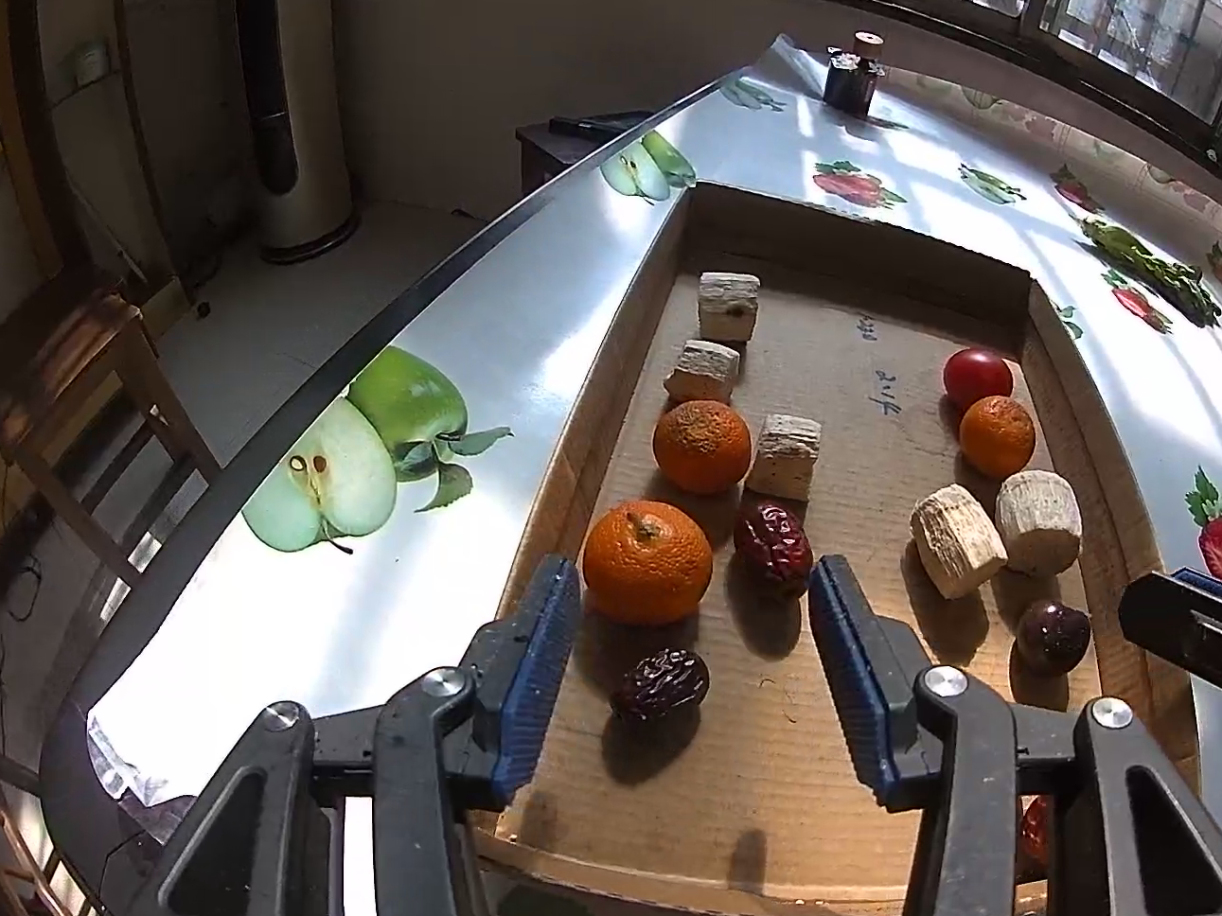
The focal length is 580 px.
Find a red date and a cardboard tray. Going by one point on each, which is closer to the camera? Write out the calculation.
Red date: pixel (769, 532), depth: about 17.0 cm
Cardboard tray: pixel (742, 810), depth: about 12.7 cm
Compare the depths: 12.7 < 17.0
Closer to the camera: cardboard tray
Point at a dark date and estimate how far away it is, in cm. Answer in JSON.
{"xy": [668, 681], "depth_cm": 13.6}
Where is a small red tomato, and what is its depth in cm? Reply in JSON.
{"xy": [979, 374], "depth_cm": 22.8}
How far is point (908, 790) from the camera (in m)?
0.06
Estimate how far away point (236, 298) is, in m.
1.34
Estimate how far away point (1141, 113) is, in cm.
90.7
